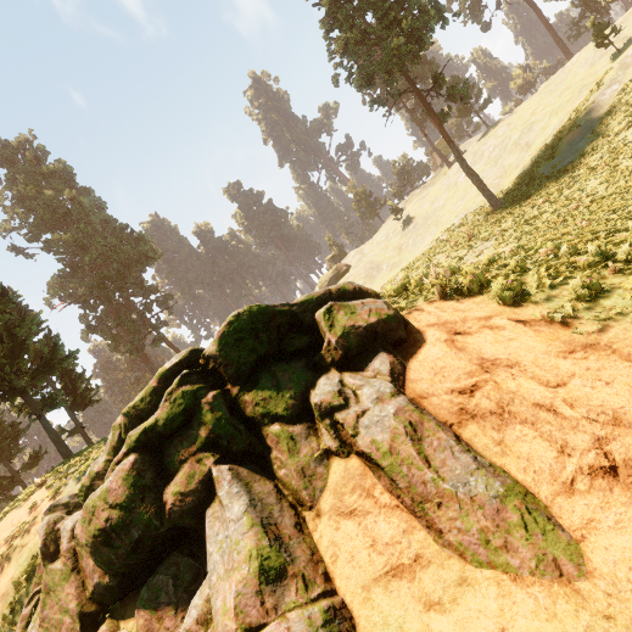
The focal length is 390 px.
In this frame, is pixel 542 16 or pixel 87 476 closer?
pixel 87 476

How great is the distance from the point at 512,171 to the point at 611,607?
3928cm

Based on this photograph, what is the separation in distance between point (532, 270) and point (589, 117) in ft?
81.3

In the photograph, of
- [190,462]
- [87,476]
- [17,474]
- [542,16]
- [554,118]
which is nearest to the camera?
[190,462]

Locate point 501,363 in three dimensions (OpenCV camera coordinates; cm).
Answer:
(328, 86, 682)

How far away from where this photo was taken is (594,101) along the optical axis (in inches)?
1085

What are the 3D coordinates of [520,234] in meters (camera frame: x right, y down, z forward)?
(10.37, -4.05, 19.98)

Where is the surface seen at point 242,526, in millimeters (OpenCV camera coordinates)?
(-1172, 3395, 6028)

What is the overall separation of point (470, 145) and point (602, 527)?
72.0 m

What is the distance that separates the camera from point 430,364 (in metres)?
7.27

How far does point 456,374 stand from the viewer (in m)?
6.90

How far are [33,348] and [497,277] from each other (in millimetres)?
29668

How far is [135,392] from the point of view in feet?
189

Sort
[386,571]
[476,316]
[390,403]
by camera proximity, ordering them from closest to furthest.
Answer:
[386,571] → [390,403] → [476,316]

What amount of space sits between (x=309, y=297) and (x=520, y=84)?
82.0m

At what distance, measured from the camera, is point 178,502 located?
7446 mm

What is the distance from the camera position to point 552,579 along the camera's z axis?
13.9ft

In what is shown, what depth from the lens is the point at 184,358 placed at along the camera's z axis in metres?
8.59

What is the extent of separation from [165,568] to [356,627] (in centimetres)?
459

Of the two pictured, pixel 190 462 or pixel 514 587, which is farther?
pixel 190 462

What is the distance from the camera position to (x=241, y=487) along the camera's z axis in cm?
680

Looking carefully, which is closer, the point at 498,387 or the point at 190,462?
the point at 498,387

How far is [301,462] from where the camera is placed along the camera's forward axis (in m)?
6.91
